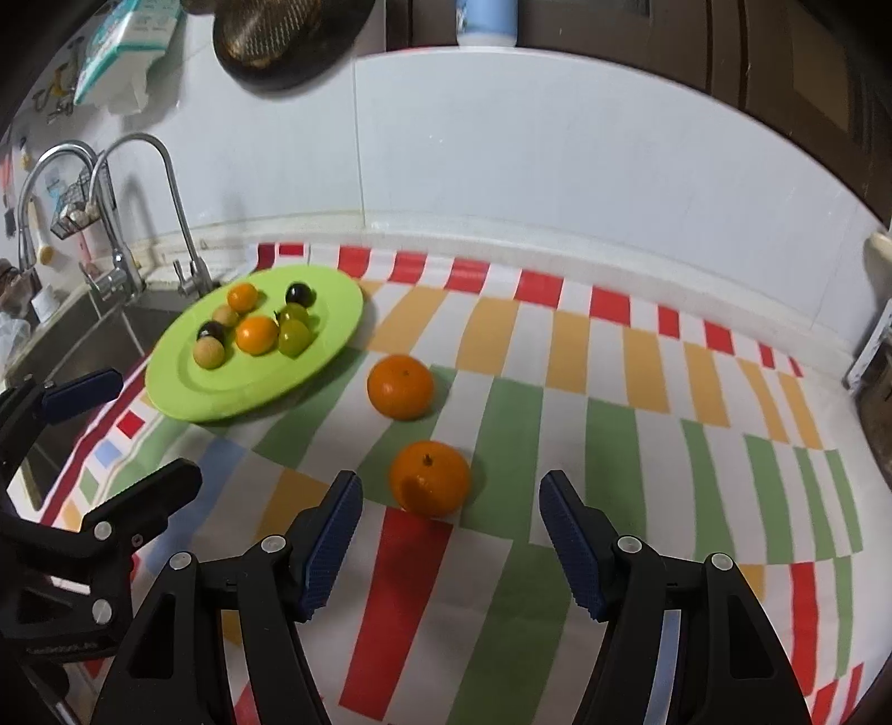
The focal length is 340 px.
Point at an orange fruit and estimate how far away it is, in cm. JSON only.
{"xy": [401, 383], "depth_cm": 19.8}
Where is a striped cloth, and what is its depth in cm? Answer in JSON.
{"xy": [679, 426], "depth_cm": 21.1}
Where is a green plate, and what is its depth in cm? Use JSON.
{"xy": [184, 391], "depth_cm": 21.5}
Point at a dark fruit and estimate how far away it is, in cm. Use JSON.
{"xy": [299, 293], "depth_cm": 28.9}
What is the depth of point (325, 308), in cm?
29.2
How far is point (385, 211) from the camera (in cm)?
34.1
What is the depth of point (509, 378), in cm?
24.4
